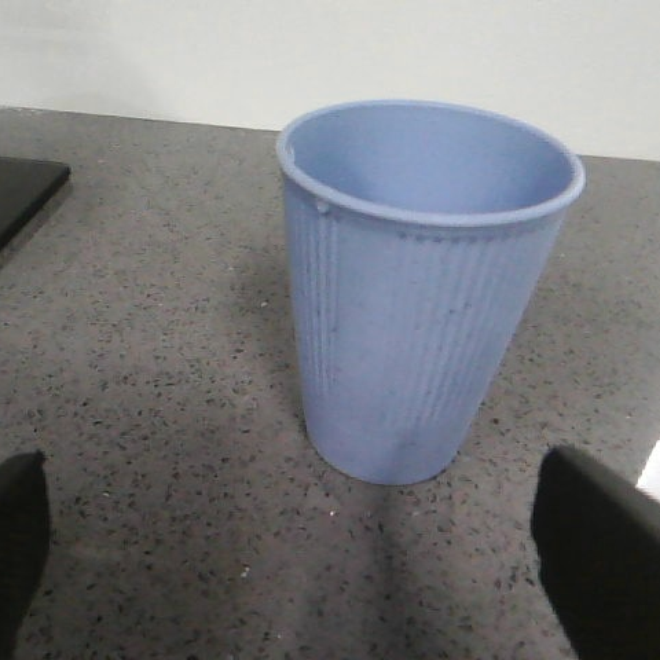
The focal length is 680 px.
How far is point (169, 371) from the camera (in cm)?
26.7
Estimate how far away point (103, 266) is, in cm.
32.7
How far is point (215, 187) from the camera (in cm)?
40.3
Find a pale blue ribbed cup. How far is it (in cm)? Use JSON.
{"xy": [440, 275], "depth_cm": 15.7}
